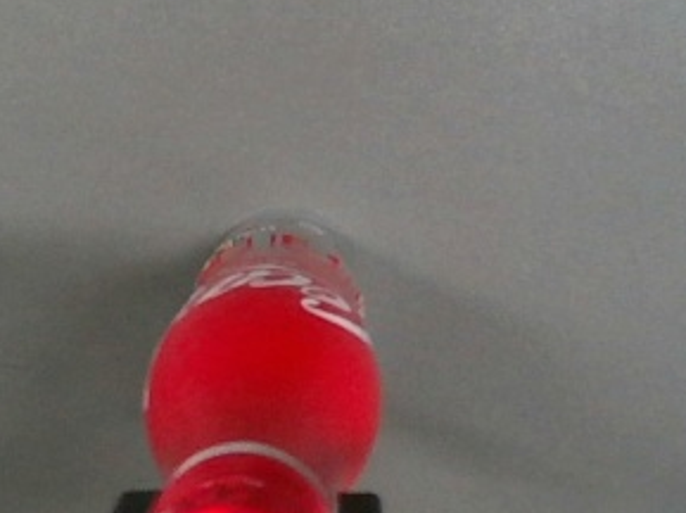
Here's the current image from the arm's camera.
depth of the point at (316, 404) (inches): 6.6
the bottle at (257, 397) range from camera (inches): 6.4
depth reading for the point at (345, 416) (inches): 6.8
